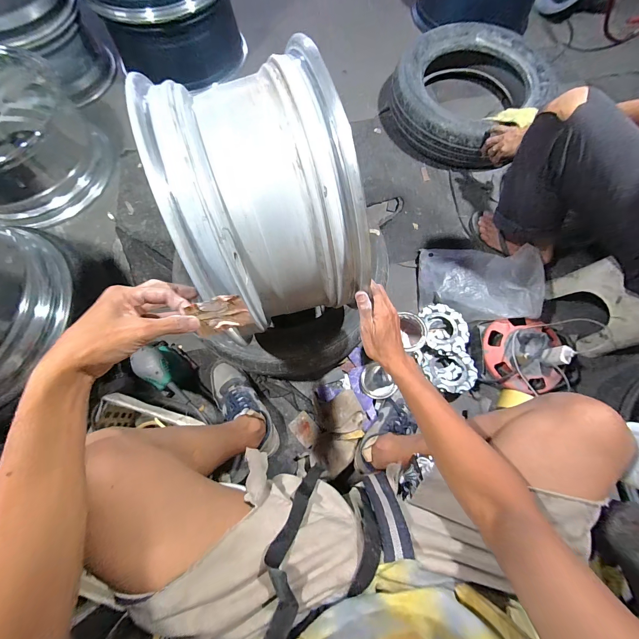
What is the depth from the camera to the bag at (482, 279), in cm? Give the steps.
Edges: (417, 287), (545, 282)
True span parallel to the image plane ≈ 35.3 cm
Apparent span = √((545 - 417)² + (287 - 282)²) = 128 px
Focal length ≈ 290 px
Depth = focal length · true span / apparent span = 290 · 35.3 / 128 = 80.0 cm
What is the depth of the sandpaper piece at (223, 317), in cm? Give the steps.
Edges: (184, 313), (244, 302)
True span parallel to the image plane ≈ 7.5 cm
Apparent span = √((244 - 184)² + (313 - 302)²) = 61 px
Depth = focal length · true span / apparent span = 290 · 7.5 / 61 = 35.7 cm
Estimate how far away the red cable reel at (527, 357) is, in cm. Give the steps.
Edges: (481, 355), (575, 355)
True span parallel to the image plane ≈ 23.3 cm
Apparent span = 575 - 481 = 94 px
Depth = focal length · true span / apparent span = 290 · 23.3 / 94 = 71.9 cm
